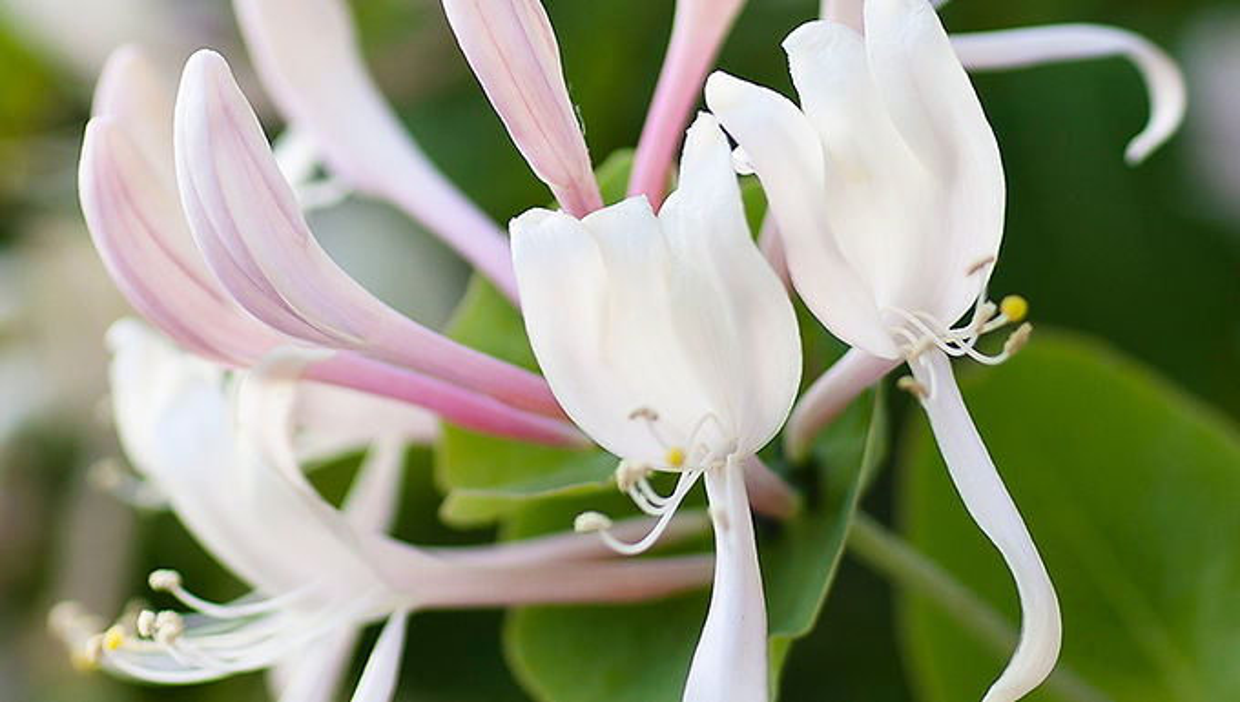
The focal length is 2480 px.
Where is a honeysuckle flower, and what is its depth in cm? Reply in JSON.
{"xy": [285, 290], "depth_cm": 14.2}
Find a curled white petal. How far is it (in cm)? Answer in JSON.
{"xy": [1087, 48], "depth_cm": 16.6}
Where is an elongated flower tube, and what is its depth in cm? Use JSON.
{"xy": [303, 535], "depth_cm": 16.0}
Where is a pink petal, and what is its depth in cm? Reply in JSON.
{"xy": [292, 256], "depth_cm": 14.2}
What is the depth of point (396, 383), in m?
0.153
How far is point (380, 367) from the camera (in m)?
0.153
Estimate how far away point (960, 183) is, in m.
0.137
